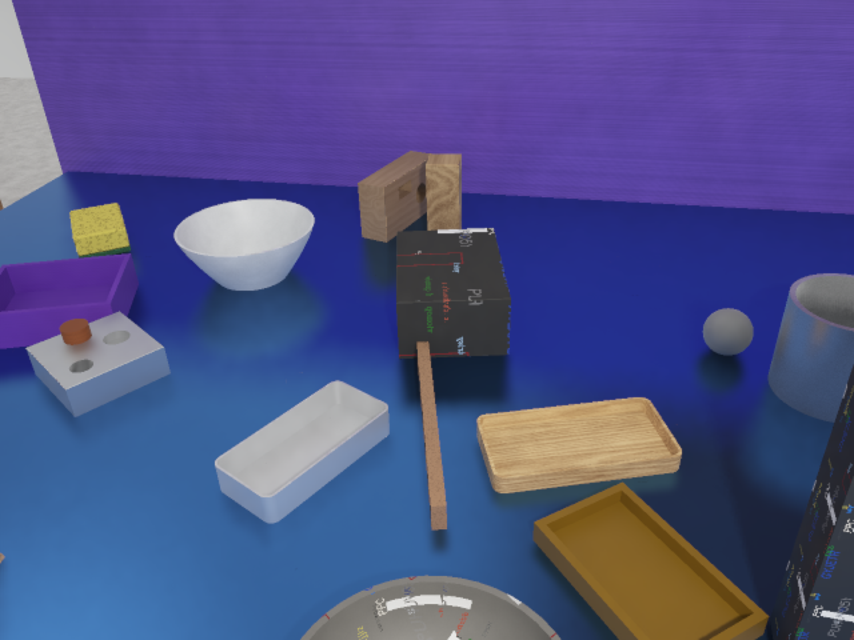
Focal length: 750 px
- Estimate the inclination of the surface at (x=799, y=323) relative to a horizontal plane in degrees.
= 90
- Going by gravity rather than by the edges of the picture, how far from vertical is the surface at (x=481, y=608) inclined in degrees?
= 12
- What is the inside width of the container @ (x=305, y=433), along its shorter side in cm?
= 5.9
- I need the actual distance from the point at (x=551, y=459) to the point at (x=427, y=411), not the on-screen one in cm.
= 10.3
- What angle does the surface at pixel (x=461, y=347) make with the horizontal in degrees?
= 90
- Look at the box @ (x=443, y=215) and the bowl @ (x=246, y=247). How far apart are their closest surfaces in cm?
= 13.2
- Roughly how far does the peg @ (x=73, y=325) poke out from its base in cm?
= 1.3
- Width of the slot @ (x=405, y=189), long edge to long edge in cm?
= 1.6
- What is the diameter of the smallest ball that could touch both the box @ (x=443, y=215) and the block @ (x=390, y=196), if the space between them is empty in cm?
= 3.4
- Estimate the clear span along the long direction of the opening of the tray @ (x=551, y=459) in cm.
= 13.9
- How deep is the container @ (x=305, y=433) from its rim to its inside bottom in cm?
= 2.3
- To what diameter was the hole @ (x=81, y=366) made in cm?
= 2.0
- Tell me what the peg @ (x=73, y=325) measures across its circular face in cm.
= 2.4
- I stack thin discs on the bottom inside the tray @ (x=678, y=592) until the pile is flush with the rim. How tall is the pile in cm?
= 1.1
